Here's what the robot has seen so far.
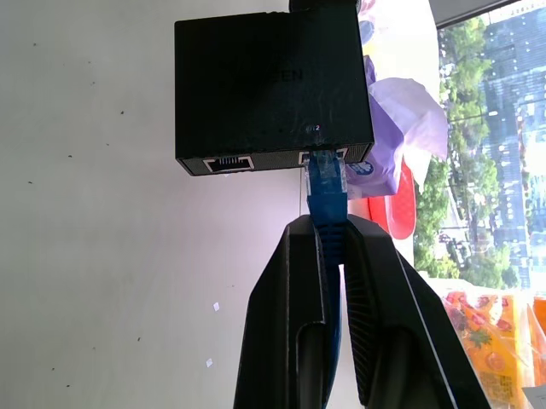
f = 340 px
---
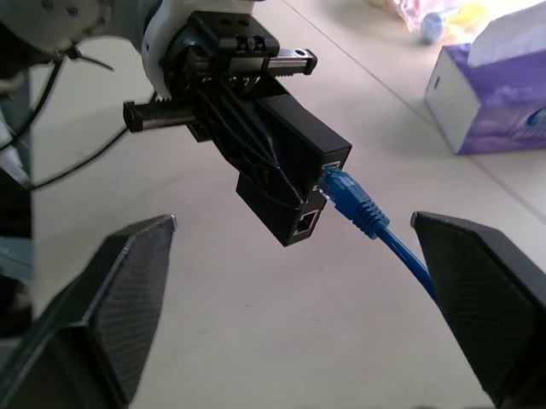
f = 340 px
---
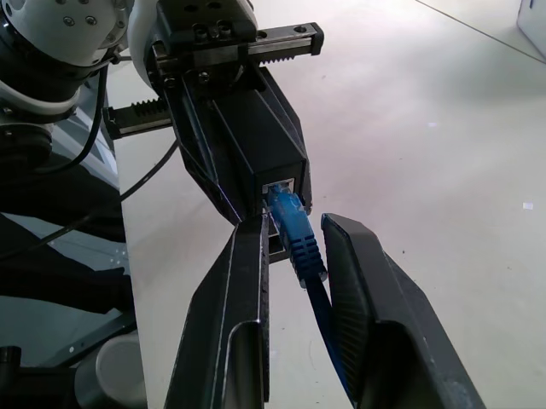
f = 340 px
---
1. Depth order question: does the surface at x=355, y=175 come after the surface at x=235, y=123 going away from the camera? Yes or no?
Yes.
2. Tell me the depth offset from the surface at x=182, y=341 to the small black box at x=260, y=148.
1.8 in.
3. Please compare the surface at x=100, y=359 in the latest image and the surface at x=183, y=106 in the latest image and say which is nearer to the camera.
The surface at x=183, y=106 in the latest image.
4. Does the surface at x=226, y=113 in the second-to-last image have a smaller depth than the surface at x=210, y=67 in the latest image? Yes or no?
No.
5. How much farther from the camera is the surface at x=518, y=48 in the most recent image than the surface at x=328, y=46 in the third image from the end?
7.6 in.
